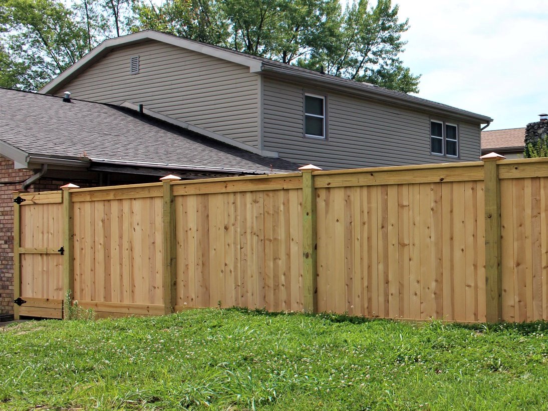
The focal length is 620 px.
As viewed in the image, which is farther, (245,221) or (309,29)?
(309,29)

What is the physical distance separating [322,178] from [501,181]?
6.54 ft

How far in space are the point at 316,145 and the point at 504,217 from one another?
11079mm

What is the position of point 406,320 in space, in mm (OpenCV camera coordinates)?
(1396, 1204, 6559)

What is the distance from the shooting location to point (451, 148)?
21.6m

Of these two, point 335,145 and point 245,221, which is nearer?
point 245,221

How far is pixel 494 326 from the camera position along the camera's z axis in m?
5.90

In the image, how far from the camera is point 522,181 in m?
6.00

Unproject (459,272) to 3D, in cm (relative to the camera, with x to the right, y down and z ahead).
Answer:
(188, 68, 632)

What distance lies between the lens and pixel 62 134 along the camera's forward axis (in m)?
12.1

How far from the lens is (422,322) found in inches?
254

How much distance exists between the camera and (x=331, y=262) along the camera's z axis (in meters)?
7.12

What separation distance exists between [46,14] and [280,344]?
31.9m

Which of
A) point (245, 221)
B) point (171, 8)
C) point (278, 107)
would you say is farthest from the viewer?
point (171, 8)

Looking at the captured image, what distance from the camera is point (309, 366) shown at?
189 inches

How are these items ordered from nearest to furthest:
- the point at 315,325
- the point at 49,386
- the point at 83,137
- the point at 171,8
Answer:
the point at 49,386 → the point at 315,325 → the point at 83,137 → the point at 171,8

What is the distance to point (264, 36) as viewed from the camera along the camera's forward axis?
34.0 m

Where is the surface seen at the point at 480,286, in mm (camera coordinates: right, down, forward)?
(2044, 805, 6195)

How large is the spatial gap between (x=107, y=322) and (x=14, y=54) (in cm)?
2951

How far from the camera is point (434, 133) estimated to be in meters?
21.1

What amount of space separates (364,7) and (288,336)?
35.4 metres

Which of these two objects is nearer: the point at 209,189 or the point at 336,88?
the point at 209,189

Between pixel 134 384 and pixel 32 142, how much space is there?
7.20 metres
